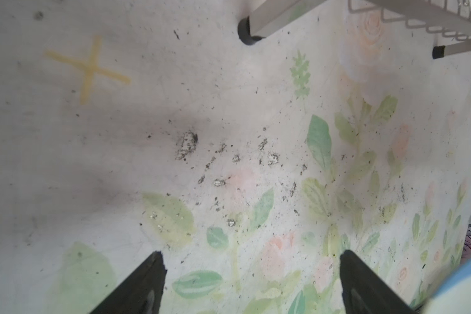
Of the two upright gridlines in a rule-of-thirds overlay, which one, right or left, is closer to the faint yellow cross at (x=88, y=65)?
left

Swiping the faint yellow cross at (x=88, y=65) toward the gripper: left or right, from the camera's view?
right

